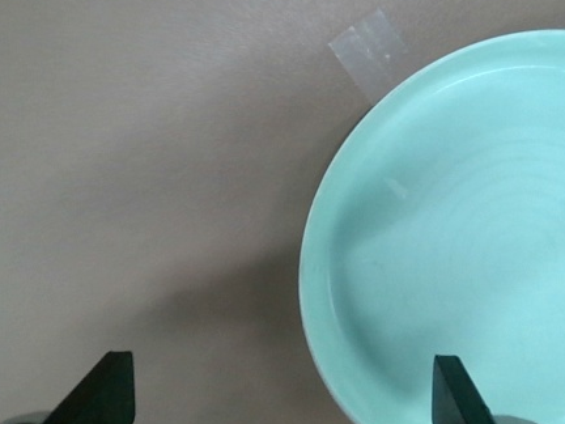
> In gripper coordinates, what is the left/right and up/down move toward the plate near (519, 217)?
right: 8.9 centimeters, then up: 4.3 centimeters
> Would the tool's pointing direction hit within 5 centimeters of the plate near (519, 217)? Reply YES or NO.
NO
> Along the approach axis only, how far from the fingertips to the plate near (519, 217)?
3.5 centimeters
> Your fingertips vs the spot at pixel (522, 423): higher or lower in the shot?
higher
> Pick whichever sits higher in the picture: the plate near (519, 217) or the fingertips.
the plate near (519, 217)
